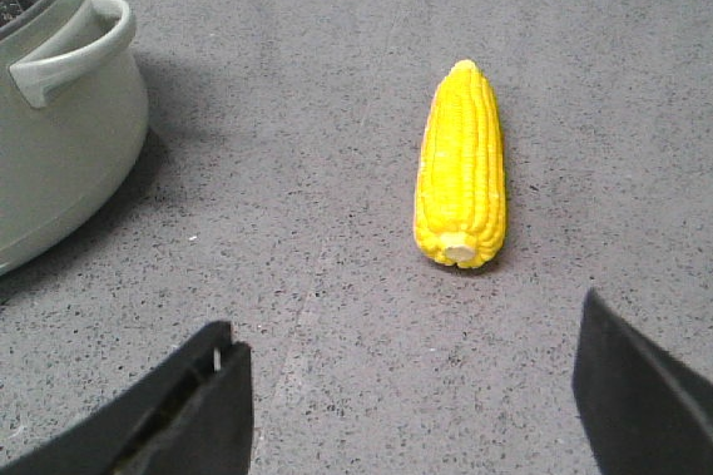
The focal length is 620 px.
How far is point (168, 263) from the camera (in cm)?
36.2
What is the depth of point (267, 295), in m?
0.344
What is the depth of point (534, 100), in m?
0.465
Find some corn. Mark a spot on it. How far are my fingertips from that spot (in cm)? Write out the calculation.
Where the fingertips would meet: pixel (412, 361), depth: about 11.7 cm
Corn: pixel (460, 203), depth: about 32.7 cm
Forward = object depth - fingertip depth = 32.7 - 11.7 = 21.0 cm
Right of the fingertips: about 3.1 cm
Down from the fingertips: about -2.6 cm
Straight-line distance = sqrt(forward^2 + right^2 + down^2) = sqrt(21.0^2 + 3.1^2 + (-2.6)^2) = 21.4 cm
